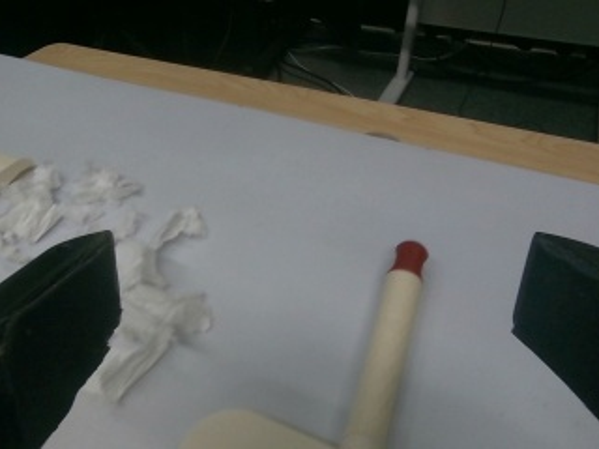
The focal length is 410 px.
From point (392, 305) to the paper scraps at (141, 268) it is 15.7 cm.
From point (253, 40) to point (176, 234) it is 159.3 cm.
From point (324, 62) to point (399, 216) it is 173.4 cm.
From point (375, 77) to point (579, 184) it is 156.2 cm.
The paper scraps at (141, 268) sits 25.1 cm from the camera.
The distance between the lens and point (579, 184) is 35.2 cm.
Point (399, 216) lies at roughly 32.6 cm from the camera.
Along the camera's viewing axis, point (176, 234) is 30.7 cm out.
